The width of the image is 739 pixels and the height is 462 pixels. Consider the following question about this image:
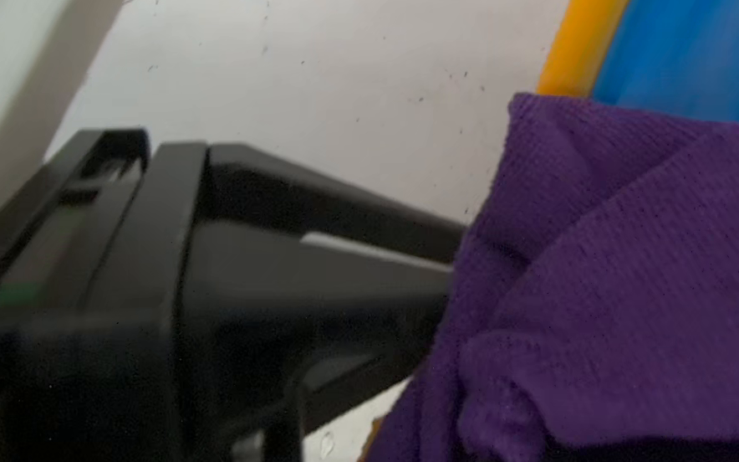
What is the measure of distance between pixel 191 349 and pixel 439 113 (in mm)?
166

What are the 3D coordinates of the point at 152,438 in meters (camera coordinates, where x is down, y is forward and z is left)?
(0.022, 0.081, 0.024)

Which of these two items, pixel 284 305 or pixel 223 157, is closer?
pixel 284 305

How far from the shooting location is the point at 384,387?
15.1cm

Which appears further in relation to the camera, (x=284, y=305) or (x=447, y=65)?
(x=447, y=65)

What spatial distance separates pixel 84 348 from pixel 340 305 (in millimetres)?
30

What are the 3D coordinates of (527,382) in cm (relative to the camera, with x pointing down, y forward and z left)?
(2.0, 8.0, -2.3)

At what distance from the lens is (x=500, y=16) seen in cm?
21.9

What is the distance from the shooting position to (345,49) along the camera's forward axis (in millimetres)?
268

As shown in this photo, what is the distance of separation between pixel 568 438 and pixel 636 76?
6.9 cm

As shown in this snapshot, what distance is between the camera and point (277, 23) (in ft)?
0.99

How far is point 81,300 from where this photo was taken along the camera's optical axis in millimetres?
80

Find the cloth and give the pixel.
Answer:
[736,334]

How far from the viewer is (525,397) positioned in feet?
0.26

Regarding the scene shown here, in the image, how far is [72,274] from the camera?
85mm

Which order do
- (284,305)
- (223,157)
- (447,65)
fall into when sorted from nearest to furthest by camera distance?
(284,305)
(223,157)
(447,65)

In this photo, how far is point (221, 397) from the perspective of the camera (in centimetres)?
8.4
